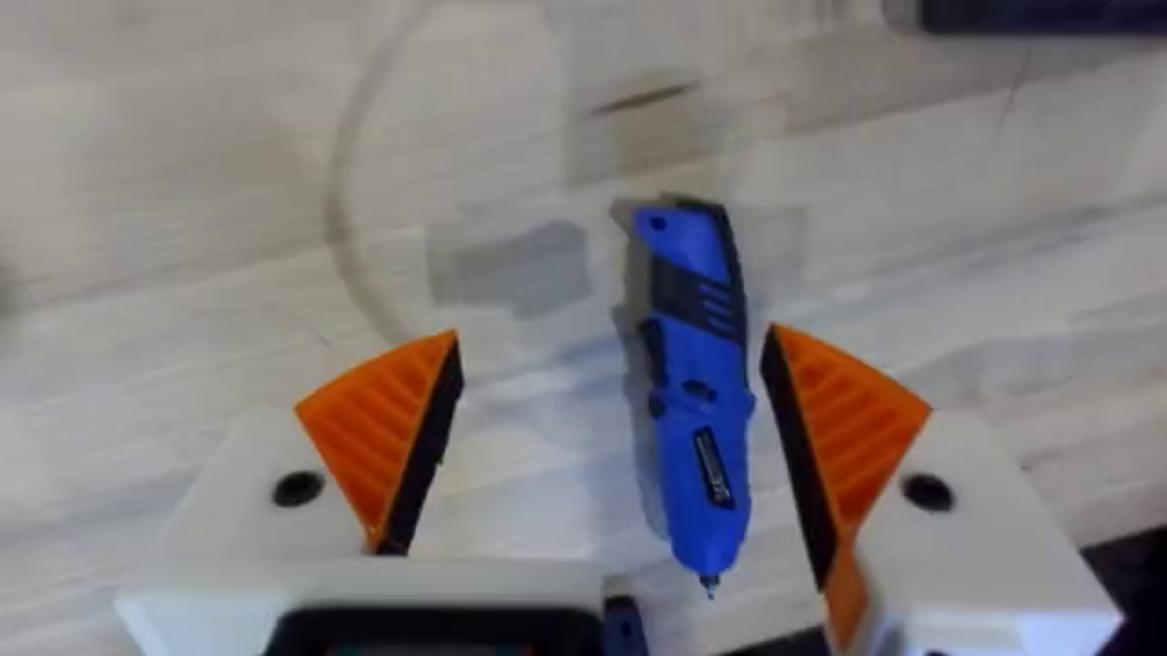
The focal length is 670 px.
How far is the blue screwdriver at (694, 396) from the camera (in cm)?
32.8
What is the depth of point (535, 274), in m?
0.33
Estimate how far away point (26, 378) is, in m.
0.31
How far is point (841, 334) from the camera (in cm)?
37.0
